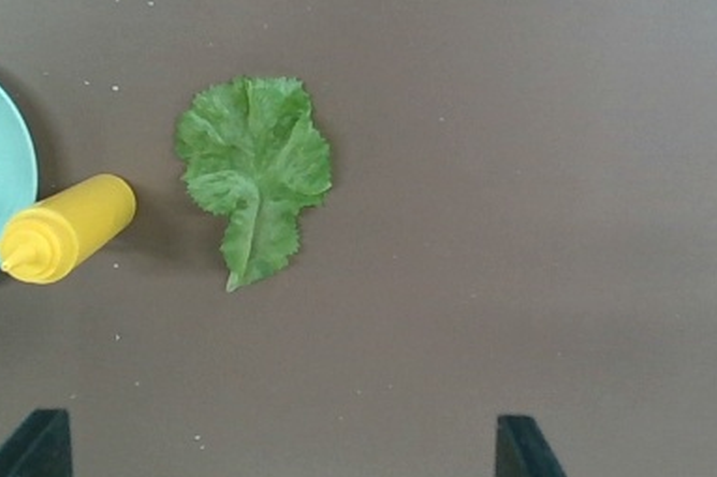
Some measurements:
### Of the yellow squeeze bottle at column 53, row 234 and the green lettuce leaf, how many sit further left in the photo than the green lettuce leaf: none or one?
One

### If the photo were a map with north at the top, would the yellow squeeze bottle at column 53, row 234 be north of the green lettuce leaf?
No

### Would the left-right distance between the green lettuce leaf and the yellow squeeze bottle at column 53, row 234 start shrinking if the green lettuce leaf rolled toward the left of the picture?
Yes

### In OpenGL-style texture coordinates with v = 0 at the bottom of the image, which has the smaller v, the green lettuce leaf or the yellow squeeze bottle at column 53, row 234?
The yellow squeeze bottle

